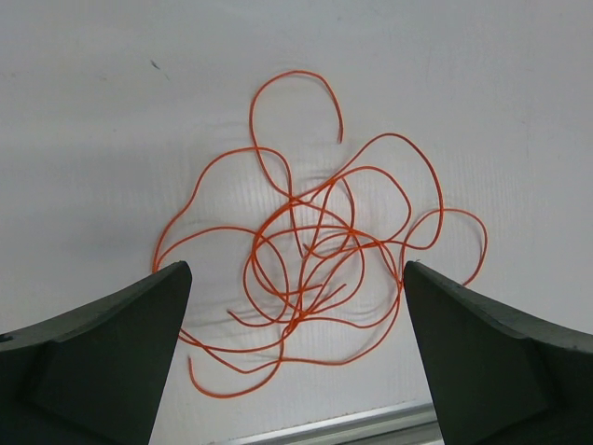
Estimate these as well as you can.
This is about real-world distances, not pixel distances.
Determine the distance from the point at (448,228) to the point at (49,145). Round it. Answer: 29 centimeters.
Depth estimate for the point at (448,228), please. Round it. Answer: 29 centimeters.
Check whether the distance from the camera to the point at (296,64) exceeds 44 centimeters. Write 1 for yes and 0 for no. Answer: 0
